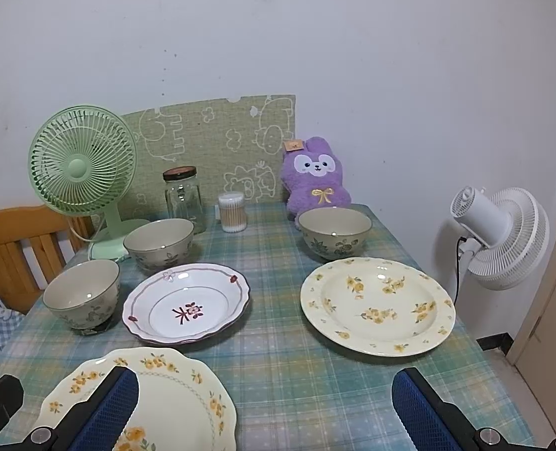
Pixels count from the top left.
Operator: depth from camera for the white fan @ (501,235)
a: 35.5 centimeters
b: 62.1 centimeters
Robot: b
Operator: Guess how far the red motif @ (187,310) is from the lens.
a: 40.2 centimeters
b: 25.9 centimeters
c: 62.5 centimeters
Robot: a
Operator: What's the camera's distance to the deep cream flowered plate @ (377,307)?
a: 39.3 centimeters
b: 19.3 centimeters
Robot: a
